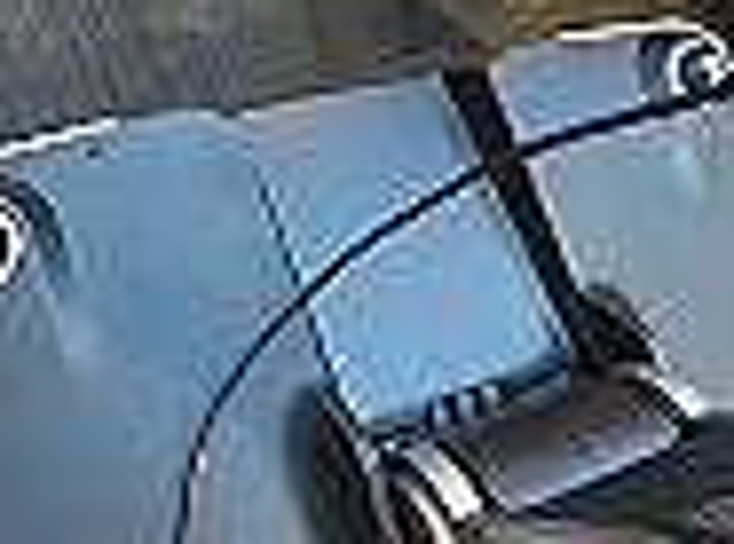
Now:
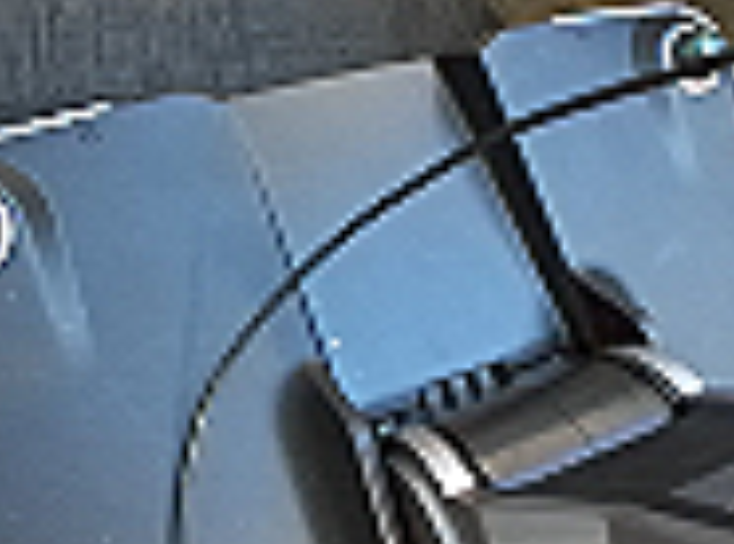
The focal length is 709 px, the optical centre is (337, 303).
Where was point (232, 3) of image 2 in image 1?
[139, 46]
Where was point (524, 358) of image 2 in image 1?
[532, 374]
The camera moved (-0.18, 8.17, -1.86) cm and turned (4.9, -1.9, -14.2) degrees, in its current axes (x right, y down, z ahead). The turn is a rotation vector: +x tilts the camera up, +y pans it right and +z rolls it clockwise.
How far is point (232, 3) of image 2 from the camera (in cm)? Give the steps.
In image 1: (139, 46)
Lens distortion: small
Without the rotation = (139, 46) rotated by (-4.9, 1.9, 14.2) degrees = (228, 78)
Parallax in y = 78 - 3 = 75 px
Pixels from centre = 78 - 303 = -225 px
Depth = (focal length * move down - pixels from centre * move ahead) / parallax = (709 * 8.17 - (-225) * (-1.86)) / 75 = (5792.53 - 418.5) / 75 = 5374.03 / 75 = 71.7 cm
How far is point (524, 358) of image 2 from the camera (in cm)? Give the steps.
In image 1: (532, 374)
Lens distortion: small
Without the rotation = (532, 374) rotated by (-4.9, 1.9, 14.2) degrees = (529, 486)
Parallax in y = 486 - 358 = 128 px
Pixels from centre = 486 - 303 = 183 px
Depth = (focal length * move down - pixels from centre * move ahead) / parallax = (709 * 8.17 - 183 * (-1.86)) / 128 = (5792.53 - (-340.38)) / 128 = 6132.91 / 128 = 47.9 cm
